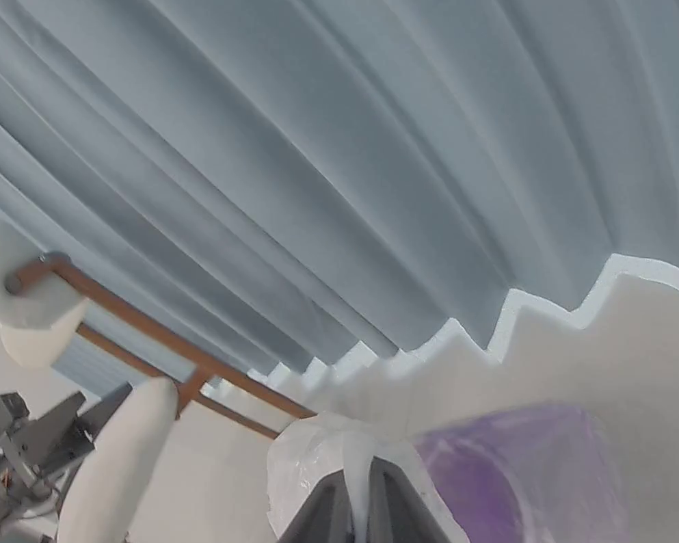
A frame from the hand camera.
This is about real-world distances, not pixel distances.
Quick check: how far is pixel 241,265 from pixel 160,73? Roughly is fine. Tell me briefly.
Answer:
About 41 cm apart.
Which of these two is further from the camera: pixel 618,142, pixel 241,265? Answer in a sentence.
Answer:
Pixel 241,265 is more distant.
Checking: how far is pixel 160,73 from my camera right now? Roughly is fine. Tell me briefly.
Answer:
About 47 cm.
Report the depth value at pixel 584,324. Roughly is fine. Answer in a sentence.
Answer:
I'd estimate 54 cm.
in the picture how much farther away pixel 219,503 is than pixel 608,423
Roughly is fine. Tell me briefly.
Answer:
54 cm farther.
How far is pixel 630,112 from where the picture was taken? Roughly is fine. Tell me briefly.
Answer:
Approximately 32 cm.
